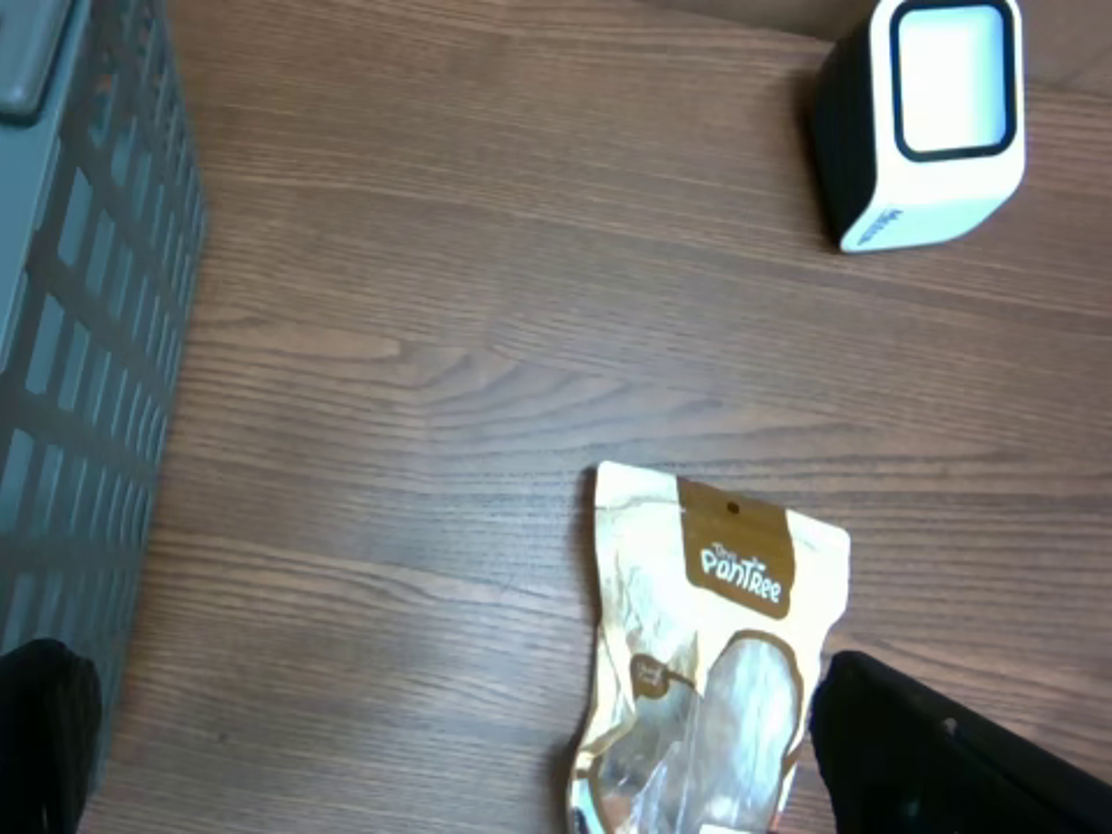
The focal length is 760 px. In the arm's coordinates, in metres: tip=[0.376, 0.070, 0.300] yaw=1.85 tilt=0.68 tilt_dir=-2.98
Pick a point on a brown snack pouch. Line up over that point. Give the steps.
Brown snack pouch: pixel (719, 566)
Where the gripper would land: (386, 611)
Offset right in the image ~ 0.162 m
Offset up in the image ~ 0.024 m
Image right, in the arm's axes = (cos(yaw), sin(yaw)) = (cos(1.85), sin(1.85)) = (-0.276, 0.961)
Image up, in the arm's axes = (-sin(yaw), cos(yaw)) = (-0.961, -0.276)
Move = offset right * image right + offset up * image up = 0.162 * (-0.276, 0.961) + 0.024 * (-0.961, -0.276) = (-0.068, 0.149) m
Goal = tip + move = (0.376, 0.070) + (-0.068, 0.149) = (0.308, 0.219) m
Length of the move = sqrt((-0.068)**2 + 0.149**2) = 0.164 m
Lined up before moving (within 0.02 m)? 0.164 >= 0.02, so no
